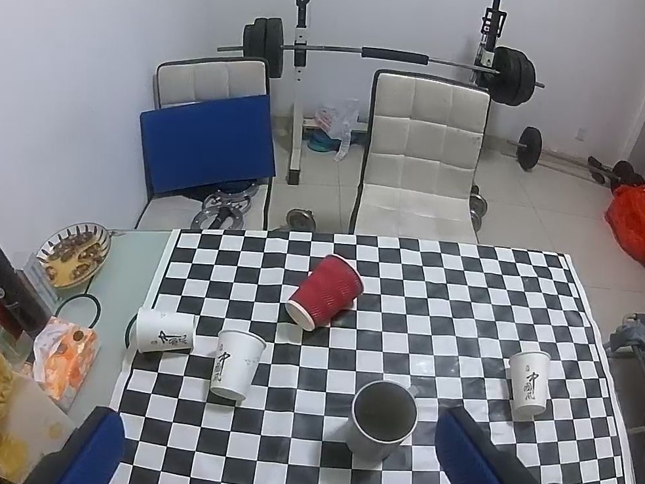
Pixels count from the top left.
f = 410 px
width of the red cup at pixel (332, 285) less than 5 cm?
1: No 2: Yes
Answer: 1
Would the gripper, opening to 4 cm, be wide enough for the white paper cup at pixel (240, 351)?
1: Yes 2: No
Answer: 2
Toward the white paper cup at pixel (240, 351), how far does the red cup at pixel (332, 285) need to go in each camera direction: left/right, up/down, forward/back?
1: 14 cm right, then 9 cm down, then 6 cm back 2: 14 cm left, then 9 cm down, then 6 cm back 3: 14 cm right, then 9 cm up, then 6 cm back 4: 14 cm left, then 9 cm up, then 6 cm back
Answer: 2
